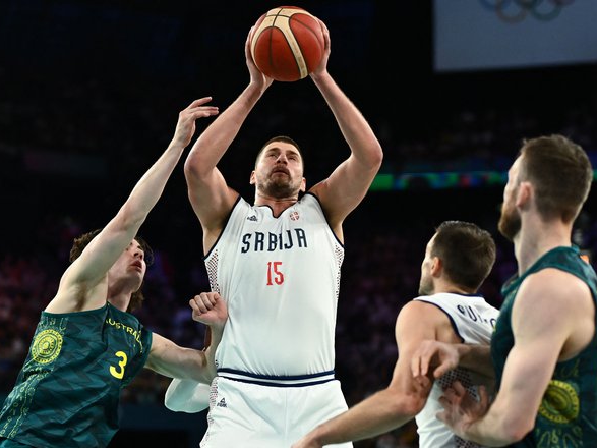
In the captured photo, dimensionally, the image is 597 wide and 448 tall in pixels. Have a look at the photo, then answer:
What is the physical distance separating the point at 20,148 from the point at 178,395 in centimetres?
1629

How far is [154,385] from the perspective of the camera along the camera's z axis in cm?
1482

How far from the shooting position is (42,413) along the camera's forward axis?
16.2 ft

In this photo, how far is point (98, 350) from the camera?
16.9 feet

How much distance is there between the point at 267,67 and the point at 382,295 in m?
14.5

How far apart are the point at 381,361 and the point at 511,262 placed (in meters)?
4.89

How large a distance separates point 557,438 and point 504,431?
25 cm

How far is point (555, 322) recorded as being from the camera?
309 cm

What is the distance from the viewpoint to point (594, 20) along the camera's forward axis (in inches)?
790

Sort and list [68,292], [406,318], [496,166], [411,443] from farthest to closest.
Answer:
[496,166] > [411,443] > [68,292] > [406,318]

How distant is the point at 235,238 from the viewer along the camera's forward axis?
5.51 metres

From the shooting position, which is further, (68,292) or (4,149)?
(4,149)

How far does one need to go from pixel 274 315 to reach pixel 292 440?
0.74m

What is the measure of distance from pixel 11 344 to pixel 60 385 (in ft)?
39.4

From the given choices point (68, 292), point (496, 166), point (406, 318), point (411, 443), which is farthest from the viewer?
point (496, 166)

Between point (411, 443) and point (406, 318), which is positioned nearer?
point (406, 318)

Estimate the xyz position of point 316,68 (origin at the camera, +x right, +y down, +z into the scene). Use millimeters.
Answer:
(113, -955, 5431)

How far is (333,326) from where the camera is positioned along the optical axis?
17.8 feet

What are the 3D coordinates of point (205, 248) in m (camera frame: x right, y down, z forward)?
(-0.58, 0.16, 5.56)

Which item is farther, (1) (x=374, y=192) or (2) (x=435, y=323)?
(1) (x=374, y=192)

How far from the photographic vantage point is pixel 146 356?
5.54m

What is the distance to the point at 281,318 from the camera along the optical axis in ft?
17.3

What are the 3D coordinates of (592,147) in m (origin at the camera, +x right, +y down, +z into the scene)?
(6.71, -1.75, 20.16)
